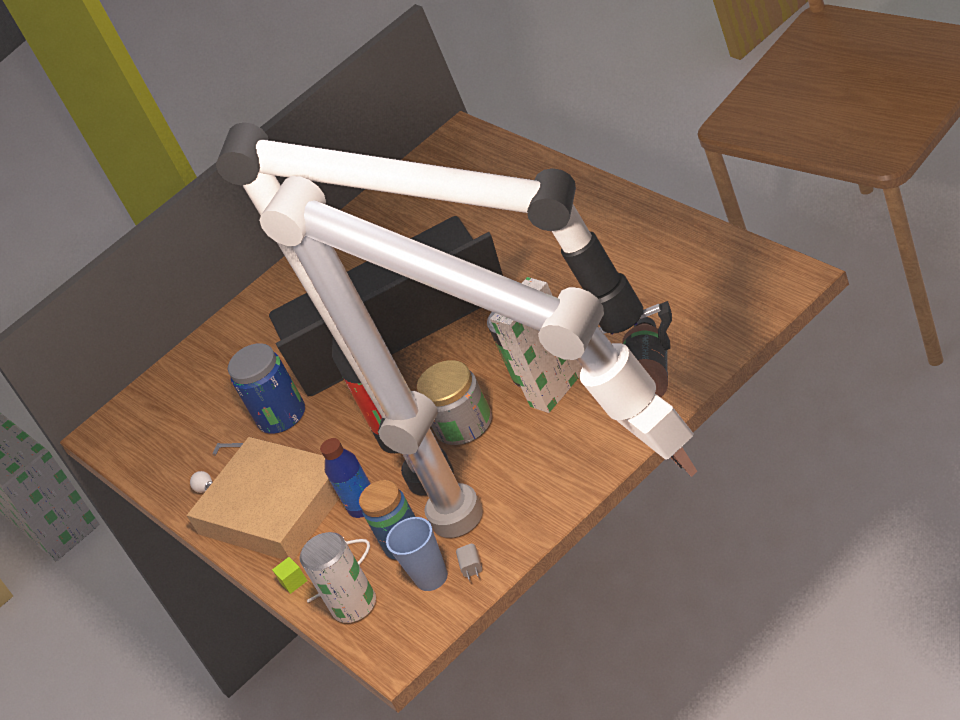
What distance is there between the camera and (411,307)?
9.823 ft

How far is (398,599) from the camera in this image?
8.949ft

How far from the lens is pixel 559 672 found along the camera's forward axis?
3.452 m

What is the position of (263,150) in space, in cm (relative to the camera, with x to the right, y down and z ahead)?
(-26.8, -25.9, 247.2)

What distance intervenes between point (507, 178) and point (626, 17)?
245.0 centimetres

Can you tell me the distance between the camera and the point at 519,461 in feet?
9.323

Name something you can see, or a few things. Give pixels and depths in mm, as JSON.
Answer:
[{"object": "jar", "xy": [384, 509], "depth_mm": 2710}]

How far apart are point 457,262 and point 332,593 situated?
55.3cm

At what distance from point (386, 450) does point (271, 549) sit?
9.04 inches

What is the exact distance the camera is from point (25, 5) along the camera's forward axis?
13.543 feet

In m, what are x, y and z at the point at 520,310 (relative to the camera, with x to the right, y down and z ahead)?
(0.048, -0.058, 2.351)

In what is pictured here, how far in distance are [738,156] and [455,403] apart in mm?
984

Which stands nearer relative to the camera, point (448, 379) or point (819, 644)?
point (448, 379)

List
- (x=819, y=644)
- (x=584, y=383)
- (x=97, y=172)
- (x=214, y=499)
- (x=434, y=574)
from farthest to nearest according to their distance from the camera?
1. (x=97, y=172)
2. (x=819, y=644)
3. (x=214, y=499)
4. (x=434, y=574)
5. (x=584, y=383)

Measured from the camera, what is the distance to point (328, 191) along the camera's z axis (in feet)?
11.162

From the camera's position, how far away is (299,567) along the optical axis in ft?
9.166

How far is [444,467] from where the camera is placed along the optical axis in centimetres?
271.9

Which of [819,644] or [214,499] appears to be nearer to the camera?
[214,499]
